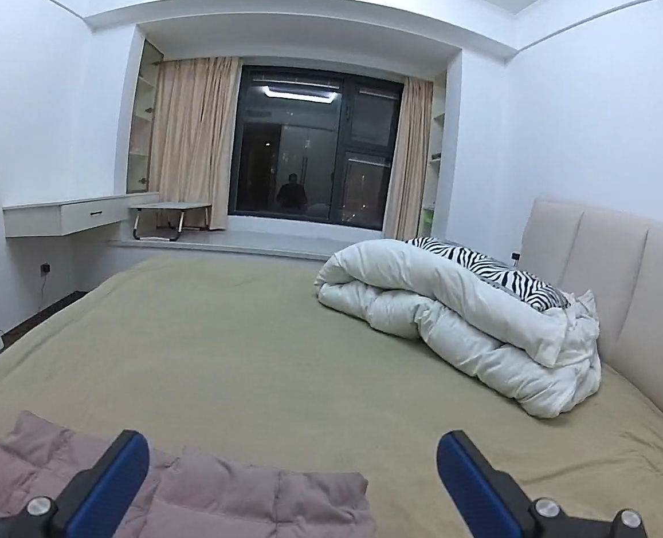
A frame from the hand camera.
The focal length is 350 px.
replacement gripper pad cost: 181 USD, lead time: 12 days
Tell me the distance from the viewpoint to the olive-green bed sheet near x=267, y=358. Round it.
around 80 centimetres

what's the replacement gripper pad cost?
181 USD

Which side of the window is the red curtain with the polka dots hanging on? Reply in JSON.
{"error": "no red polka-dot curtain", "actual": "plain beige curtains on both sides of the window"}

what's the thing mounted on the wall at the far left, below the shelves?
a floating desk with a drawer

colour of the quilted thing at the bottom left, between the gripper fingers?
dusty pink / mauve

